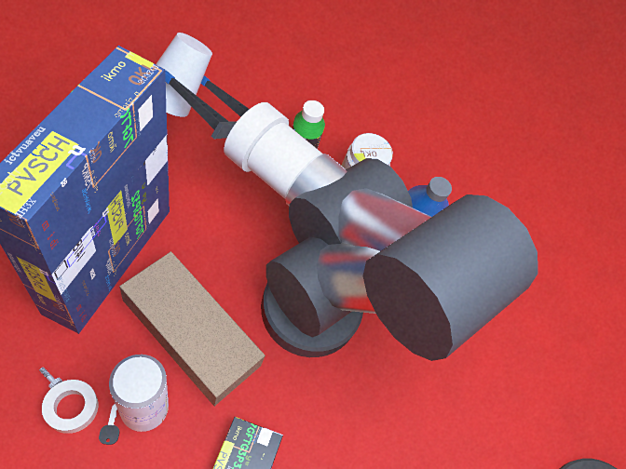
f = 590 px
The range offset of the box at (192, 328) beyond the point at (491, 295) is 0.248 m.
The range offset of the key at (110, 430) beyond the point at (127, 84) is 0.115 m.
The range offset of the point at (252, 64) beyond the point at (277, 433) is 0.292 m.
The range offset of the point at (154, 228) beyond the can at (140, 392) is 0.218 m.
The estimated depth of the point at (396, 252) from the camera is 0.459 m.
